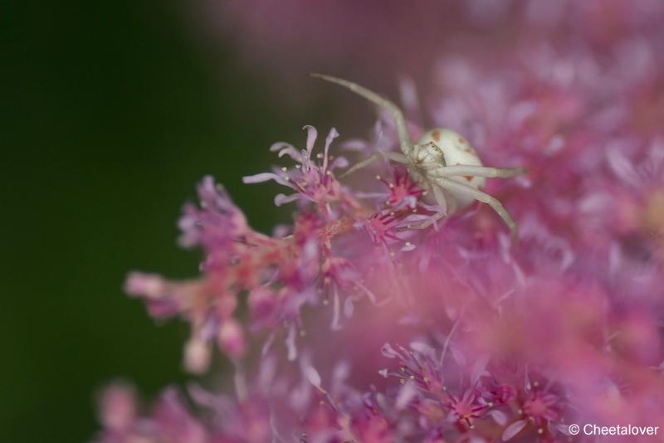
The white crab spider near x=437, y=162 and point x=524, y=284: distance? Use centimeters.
1.0cm
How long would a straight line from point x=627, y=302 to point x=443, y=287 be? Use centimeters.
1.2cm
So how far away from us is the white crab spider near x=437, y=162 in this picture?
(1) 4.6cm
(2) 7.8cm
(2)
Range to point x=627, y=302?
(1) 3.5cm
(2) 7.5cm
(2)
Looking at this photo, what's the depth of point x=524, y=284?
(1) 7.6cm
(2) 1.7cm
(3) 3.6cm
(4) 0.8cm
(1)
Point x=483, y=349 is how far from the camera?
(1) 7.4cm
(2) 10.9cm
(1)
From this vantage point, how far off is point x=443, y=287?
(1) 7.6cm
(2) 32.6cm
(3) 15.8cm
(1)
